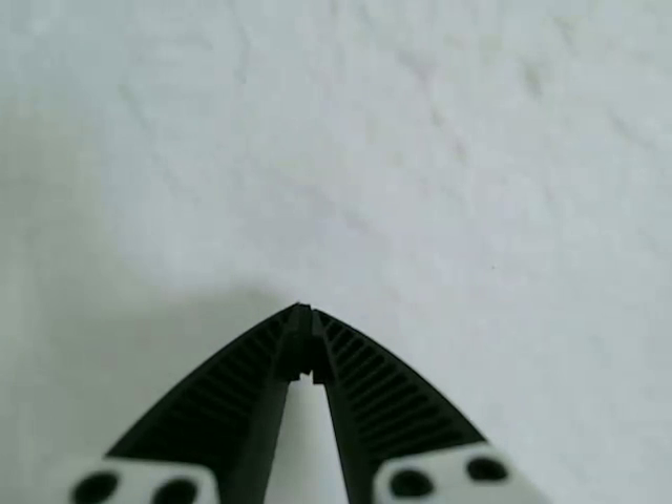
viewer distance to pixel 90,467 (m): 0.07
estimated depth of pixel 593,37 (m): 0.14
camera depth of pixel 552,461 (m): 0.13
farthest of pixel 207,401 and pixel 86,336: pixel 86,336
